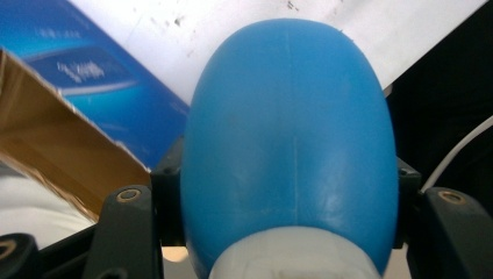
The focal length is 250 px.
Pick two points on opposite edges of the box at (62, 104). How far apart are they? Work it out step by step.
Physical span ≈ 18.2 cm
Endpoints: (11, 164), (115, 44)
Span in pixels = sqrt((115 - 11)^2 + (164 - 44)^2) = 159 px
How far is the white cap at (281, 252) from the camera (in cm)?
5.6
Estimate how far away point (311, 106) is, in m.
0.065
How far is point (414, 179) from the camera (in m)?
0.079
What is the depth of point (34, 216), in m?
0.488
